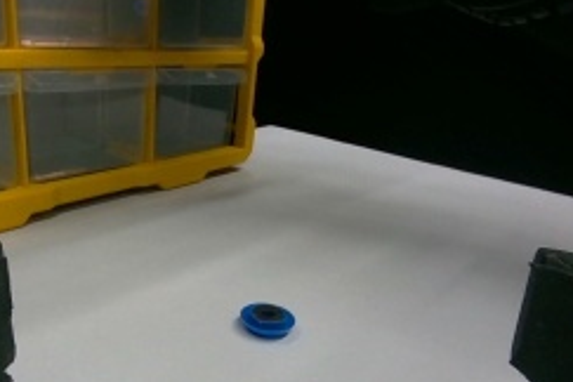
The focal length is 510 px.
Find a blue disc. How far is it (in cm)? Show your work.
Location: (267, 319)
Opposite edges: (241, 320), (293, 320)
Apparent span = 293 - 241 = 52 px
Real span: about 2.8 cm
Distance = focal length * real span / apparent span = 510 * 2.8 / 52 = 27.5 cm
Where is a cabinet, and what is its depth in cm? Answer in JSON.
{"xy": [10, 203], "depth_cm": 35.4}
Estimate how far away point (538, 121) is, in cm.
60.1
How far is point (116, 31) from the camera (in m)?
0.386
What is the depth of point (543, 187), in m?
0.609
